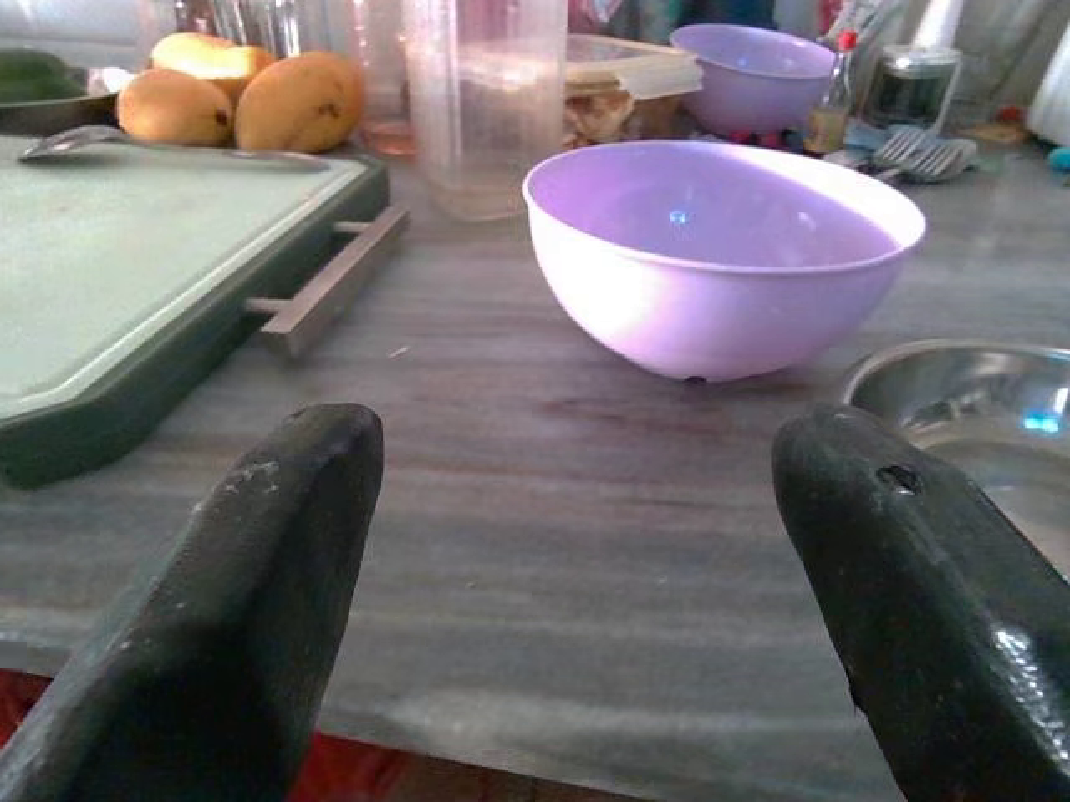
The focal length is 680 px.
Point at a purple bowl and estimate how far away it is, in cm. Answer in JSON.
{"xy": [724, 253], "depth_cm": 28.7}
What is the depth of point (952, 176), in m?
0.469
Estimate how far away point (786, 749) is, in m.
0.140
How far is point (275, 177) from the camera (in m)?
0.378
